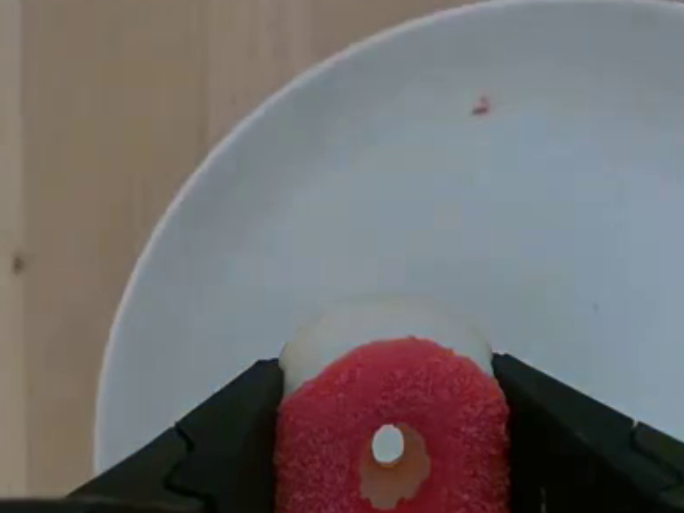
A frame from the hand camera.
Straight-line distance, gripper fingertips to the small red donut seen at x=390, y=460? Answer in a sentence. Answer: The small red donut seen at x=390, y=460 is 0.023 m away.
